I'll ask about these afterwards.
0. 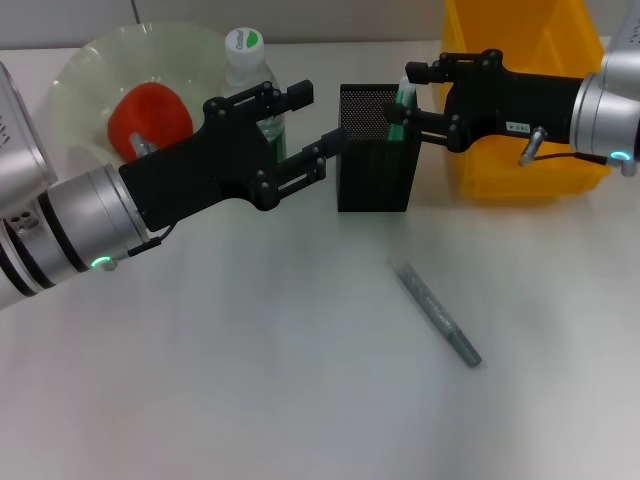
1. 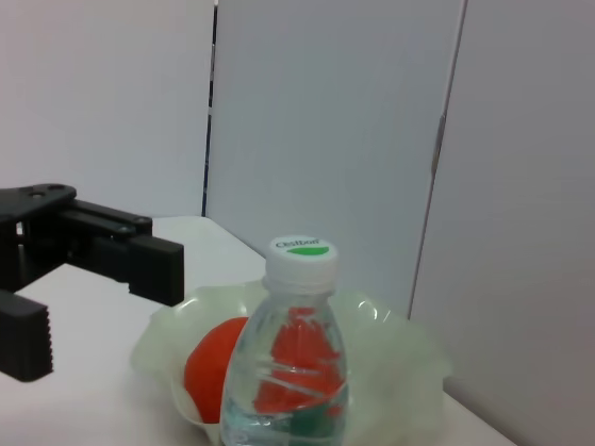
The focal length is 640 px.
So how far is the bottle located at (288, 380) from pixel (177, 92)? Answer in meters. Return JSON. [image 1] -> {"estimate_m": 0.599}
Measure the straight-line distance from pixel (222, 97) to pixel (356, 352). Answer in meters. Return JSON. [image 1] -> {"estimate_m": 0.414}
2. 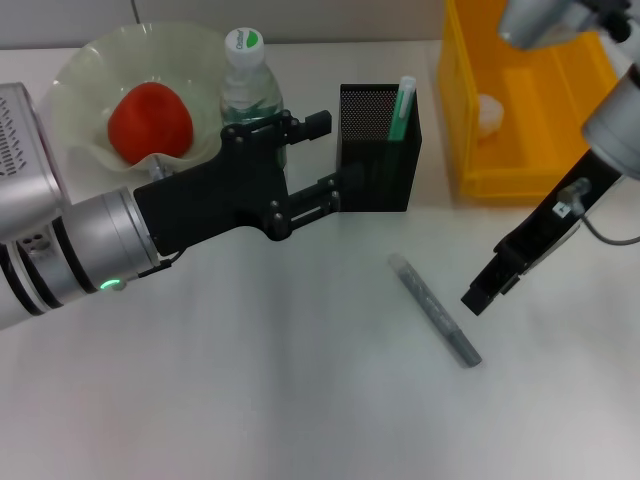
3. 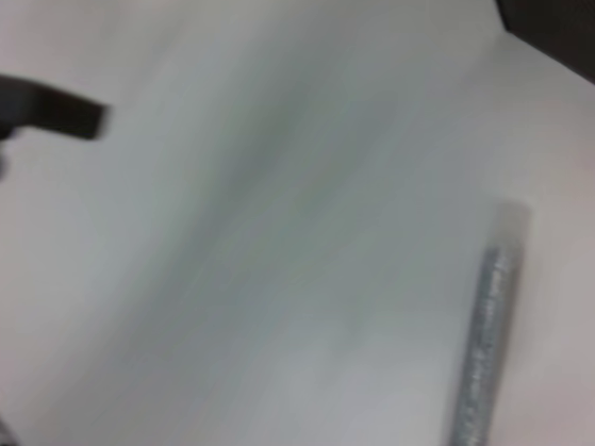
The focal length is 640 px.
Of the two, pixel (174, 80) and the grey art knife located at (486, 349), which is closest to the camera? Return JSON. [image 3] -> {"estimate": "grey art knife located at (486, 349)"}
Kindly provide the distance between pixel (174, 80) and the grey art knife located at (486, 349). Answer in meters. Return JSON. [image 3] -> {"estimate_m": 0.211}
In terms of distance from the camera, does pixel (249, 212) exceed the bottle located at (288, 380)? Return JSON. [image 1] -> {"estimate": true}
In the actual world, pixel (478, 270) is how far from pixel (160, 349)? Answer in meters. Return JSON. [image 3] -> {"estimate_m": 0.163}
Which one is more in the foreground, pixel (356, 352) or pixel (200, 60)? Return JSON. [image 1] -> {"estimate": "pixel (356, 352)"}
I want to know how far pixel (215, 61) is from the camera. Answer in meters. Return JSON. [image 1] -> {"estimate_m": 0.816}
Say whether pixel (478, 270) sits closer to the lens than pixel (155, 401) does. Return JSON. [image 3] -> {"estimate": true}
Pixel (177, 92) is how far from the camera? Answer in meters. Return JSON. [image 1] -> {"estimate_m": 0.809}
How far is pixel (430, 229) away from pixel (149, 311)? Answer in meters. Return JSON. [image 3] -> {"estimate_m": 0.152}
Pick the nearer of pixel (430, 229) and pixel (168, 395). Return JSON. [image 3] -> {"estimate": "pixel (430, 229)"}
